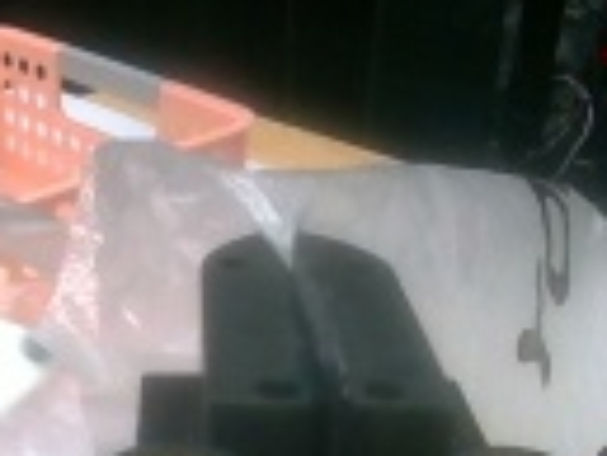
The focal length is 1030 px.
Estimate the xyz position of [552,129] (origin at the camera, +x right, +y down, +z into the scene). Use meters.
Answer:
(0.470, -0.186, 2.024)

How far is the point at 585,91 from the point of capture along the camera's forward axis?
2.03 meters

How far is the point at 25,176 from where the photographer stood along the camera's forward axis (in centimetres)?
55.3

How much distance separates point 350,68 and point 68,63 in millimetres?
1046

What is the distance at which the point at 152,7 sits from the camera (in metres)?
1.56

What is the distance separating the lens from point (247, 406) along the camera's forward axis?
8.1 centimetres

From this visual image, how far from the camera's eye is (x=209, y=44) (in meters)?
1.55

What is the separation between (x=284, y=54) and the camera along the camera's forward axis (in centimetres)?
161.3

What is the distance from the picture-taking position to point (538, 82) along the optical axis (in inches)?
78.57

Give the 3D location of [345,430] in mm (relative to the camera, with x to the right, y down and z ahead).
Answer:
(3, 16, 81)

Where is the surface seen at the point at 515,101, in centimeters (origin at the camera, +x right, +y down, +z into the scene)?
(39.1, -23.5, 198.4)

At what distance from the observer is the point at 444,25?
1.59 m

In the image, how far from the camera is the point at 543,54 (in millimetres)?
1978
